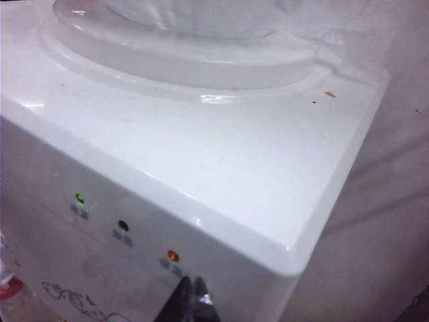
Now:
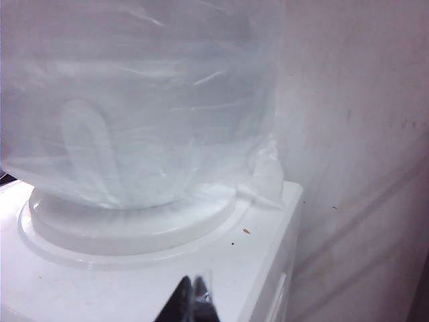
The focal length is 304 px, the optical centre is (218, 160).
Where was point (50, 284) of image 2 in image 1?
[75, 93]
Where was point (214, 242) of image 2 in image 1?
[290, 97]
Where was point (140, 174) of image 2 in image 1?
out of view
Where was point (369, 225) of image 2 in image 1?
out of view
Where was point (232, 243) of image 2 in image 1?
[314, 102]
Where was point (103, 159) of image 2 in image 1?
out of view
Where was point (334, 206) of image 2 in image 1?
[417, 110]
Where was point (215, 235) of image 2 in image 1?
[290, 90]
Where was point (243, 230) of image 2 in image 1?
[326, 93]
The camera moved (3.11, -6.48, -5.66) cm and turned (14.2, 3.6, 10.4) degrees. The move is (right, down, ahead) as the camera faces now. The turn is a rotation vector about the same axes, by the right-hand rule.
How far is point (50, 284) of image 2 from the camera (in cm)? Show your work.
Match in image 1: (75, 93)
Lens distortion: small
Corrected for the turn = (75, 93) rotated by (-14.2, -3.6, -10.4) degrees = (50, 197)
Parallax in y = 197 - 284 = -87 px
Pixels from centre = 197 - 160 = 37 px
Depth = (focal length * move down - pixels from centre * move ahead) / parallax = (304 * (-6.48) - 37 * (-5.66)) / (-87) = (-1969.92 - (-209.42)) / (-87) = -1760.5 / (-87) = 20.2 cm
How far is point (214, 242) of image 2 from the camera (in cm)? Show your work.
Match in image 1: (290, 97)
Lens distortion: small
Corrected for the turn = (290, 97) rotated by (-14.2, -3.6, -10.4) degrees = (263, 163)
Parallax in y = 163 - 242 = -79 px
Pixels from centre = 163 - 160 = 3 px
Depth = (focal length * move down - pixels from centre * move ahead) / parallax = (304 * (-6.48) - 3 * (-5.66)) / (-79) = (-1969.92 - (-16.98)) / (-79) = -1952.94 / (-79) = 24.7 cm
